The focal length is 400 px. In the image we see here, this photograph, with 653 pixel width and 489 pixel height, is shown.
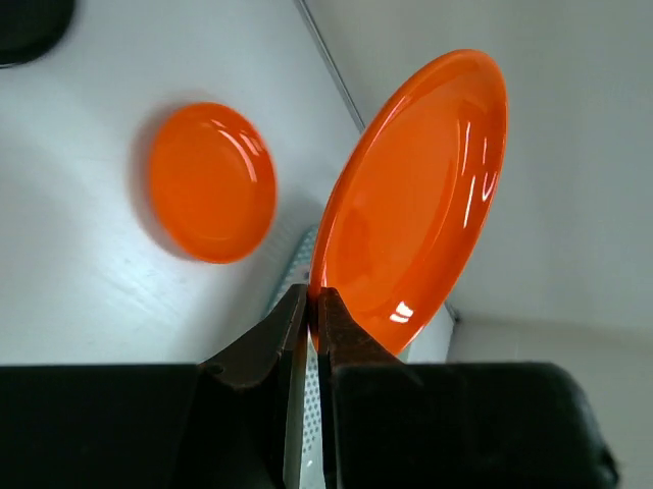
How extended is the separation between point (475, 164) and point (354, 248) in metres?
0.080

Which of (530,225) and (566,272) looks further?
(566,272)

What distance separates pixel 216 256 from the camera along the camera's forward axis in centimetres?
37.0

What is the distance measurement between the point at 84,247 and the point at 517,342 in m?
0.990

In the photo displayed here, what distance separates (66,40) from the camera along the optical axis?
270 millimetres

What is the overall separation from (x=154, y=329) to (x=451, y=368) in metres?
0.340

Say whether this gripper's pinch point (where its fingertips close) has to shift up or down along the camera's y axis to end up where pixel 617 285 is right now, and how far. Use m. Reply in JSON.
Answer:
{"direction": "down", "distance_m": 0.048}

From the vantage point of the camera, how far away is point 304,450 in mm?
479

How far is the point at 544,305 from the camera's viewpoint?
846 mm

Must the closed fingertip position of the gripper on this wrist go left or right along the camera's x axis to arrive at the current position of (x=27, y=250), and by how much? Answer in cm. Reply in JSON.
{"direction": "left", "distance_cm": 19.1}

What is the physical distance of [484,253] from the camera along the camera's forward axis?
788 millimetres

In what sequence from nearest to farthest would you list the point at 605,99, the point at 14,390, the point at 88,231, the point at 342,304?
the point at 14,390 → the point at 342,304 → the point at 88,231 → the point at 605,99

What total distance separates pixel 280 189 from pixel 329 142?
4.58 inches

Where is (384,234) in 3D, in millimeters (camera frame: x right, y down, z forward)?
(24, -7, 176)

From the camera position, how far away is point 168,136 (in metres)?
0.326

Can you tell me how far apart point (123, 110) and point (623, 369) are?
40.49 inches

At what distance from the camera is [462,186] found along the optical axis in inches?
7.83

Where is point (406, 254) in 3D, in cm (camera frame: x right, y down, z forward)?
(3.8, 0.2, 19.8)

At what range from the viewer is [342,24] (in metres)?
0.531

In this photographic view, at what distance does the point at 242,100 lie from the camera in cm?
39.8

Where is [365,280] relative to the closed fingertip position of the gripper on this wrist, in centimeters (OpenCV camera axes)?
(2.2, -0.2, 3.2)

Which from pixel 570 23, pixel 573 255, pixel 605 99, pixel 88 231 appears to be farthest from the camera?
pixel 573 255

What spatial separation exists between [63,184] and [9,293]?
7.8cm

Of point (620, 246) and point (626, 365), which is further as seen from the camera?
point (626, 365)

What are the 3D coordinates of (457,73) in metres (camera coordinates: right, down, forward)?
(0.049, -0.067, 0.151)

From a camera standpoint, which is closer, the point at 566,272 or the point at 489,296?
the point at 566,272

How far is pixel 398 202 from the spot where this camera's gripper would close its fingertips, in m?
0.056
